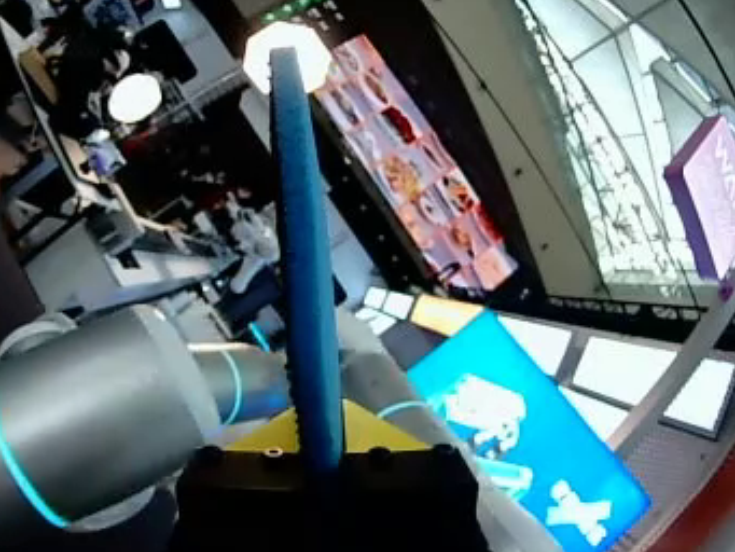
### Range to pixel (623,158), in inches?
177.2 in

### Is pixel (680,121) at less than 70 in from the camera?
No

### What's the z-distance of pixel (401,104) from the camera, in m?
5.991 m

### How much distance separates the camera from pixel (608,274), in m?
5.576 m

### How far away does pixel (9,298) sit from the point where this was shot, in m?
0.723 m

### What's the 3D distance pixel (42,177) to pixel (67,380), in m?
2.680 m

